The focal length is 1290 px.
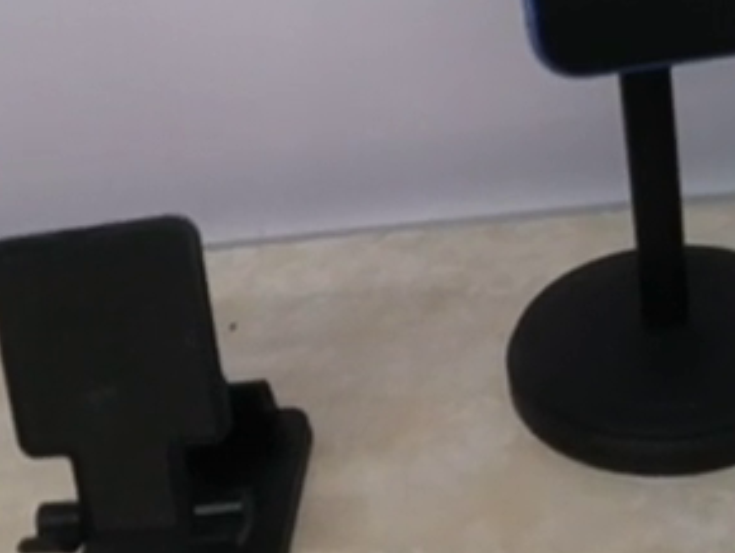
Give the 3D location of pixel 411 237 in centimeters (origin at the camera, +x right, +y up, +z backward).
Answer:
(1.9, 1.7, -55.9)

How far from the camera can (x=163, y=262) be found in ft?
1.190

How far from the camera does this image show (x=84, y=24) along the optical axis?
22.09 inches

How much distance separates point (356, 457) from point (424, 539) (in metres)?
0.050

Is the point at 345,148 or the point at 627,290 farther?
the point at 345,148

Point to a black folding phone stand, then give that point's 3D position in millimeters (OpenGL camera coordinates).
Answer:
(145,440), at (-65, -48, -373)

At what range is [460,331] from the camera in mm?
496

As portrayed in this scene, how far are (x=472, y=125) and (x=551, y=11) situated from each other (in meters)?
0.255

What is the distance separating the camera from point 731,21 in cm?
31.2

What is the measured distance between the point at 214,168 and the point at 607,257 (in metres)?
0.200

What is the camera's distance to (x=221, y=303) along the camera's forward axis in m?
0.546

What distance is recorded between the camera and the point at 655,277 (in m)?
0.427

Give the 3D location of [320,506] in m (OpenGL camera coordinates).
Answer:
(-0.015, -0.077, -0.429)

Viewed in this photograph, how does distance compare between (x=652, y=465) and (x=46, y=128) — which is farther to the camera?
(x=46, y=128)

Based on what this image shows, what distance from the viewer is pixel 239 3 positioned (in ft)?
1.793

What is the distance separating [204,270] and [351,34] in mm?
212

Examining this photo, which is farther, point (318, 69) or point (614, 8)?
point (318, 69)

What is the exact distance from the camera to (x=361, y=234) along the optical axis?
0.571 meters
